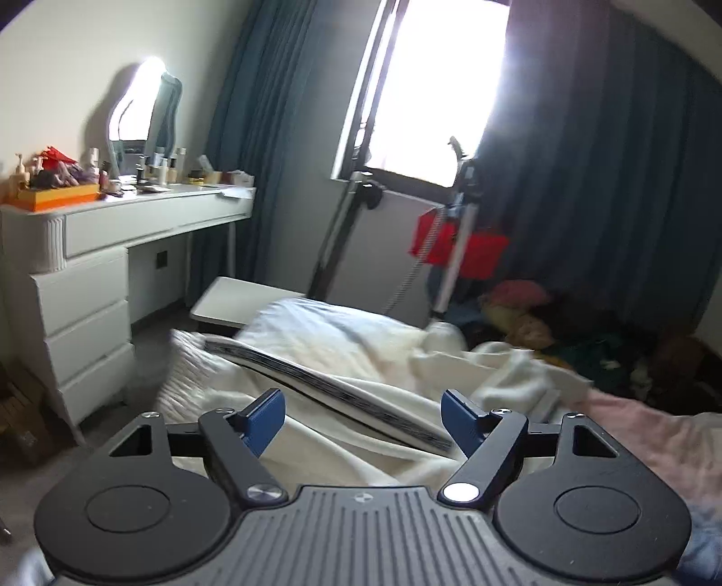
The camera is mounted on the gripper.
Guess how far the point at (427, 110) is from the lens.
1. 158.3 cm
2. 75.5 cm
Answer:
1
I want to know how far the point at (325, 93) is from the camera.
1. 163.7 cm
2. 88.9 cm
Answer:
1
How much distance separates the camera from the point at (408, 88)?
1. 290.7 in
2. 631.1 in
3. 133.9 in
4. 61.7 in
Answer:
4
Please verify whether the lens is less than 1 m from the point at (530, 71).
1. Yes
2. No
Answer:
2
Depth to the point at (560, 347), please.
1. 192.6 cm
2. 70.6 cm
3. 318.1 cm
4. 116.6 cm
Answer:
4
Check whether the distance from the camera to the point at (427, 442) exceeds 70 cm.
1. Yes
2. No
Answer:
2
